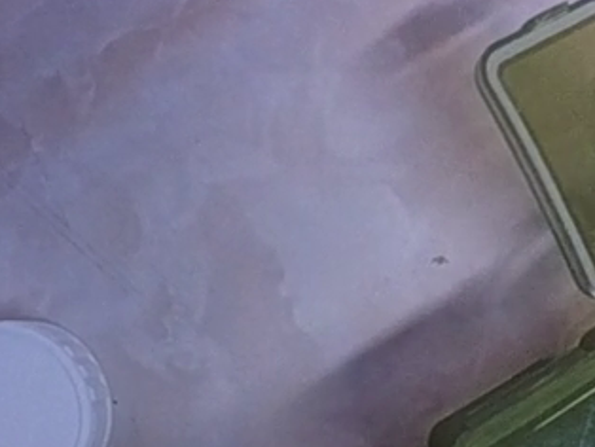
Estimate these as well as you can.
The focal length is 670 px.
In this photo, does pixel (512,171) lie less than 20 cm from the point the shot was taken from?
Answer: Yes.
Depth to the white cap at pixel (16,408), please. In centimetres, please.
Answer: About 9.8 cm.
How far off is pixel (313,89) from whoever took this picture, in centimetres?
Answer: About 11.6 cm.
Distance of pixel (313,89) relative to the white cap at pixel (16,408), in centimetres?
Answer: About 7.4 cm.
How far is pixel (406,74) from where the picture was taken, in centimetres?
Answer: About 11.7 cm.
Give me the depth of pixel (499,182). In centimetres, please.
Answer: About 11.3 cm.
I need the actual distance from pixel (446,311) to pixel (406,74), not the on-screen one. In centimetres, please.
Answer: About 4.2 cm.
quick q: pixel (50,334) under 21 cm from the cam?
Answer: Yes.
